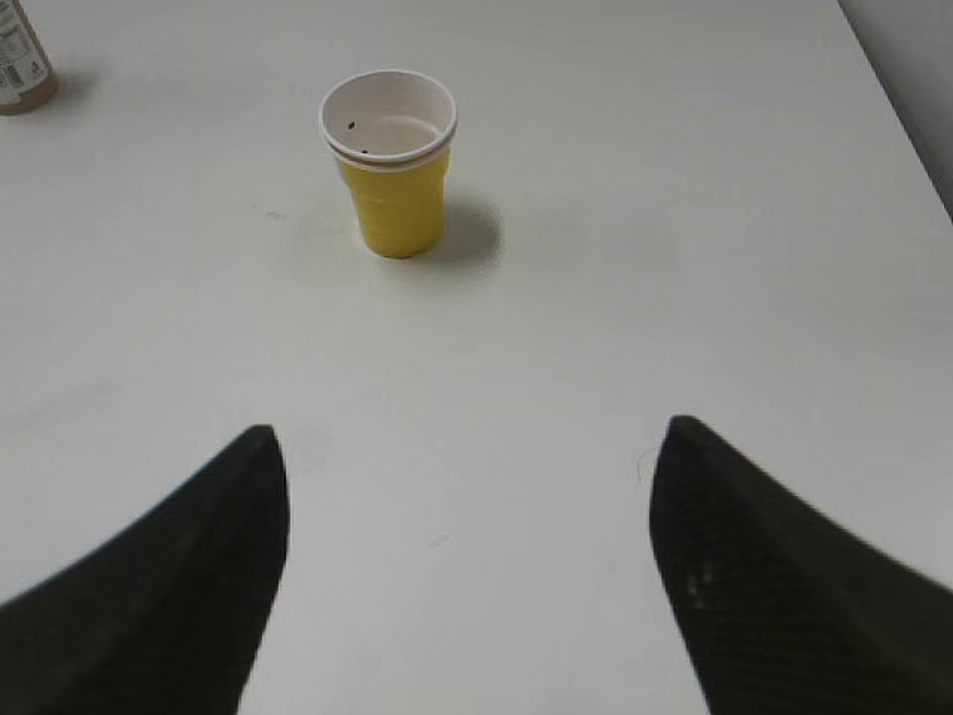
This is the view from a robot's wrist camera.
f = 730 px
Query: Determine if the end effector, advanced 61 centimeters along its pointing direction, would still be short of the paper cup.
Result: no
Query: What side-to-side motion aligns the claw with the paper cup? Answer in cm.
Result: left by 3.5
